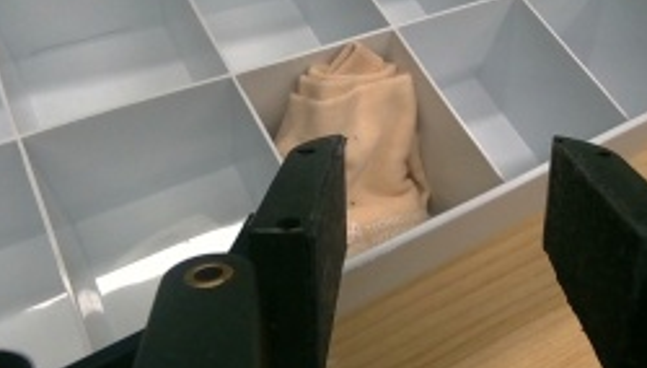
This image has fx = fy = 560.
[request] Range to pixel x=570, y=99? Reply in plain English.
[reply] It's about 21.4 cm away.
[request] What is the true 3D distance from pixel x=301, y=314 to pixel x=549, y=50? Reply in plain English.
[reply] ~18.2 cm
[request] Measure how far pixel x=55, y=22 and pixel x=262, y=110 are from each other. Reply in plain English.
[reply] I'd say 9.7 cm.
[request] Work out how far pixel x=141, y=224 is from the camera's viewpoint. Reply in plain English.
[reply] I'd say 21.3 cm.
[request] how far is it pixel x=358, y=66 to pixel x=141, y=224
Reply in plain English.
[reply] About 9.7 cm.
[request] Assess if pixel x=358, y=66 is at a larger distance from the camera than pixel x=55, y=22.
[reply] Nope
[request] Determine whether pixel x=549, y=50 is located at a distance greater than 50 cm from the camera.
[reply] Nope
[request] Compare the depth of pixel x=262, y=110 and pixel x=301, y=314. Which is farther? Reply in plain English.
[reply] Pixel x=262, y=110.
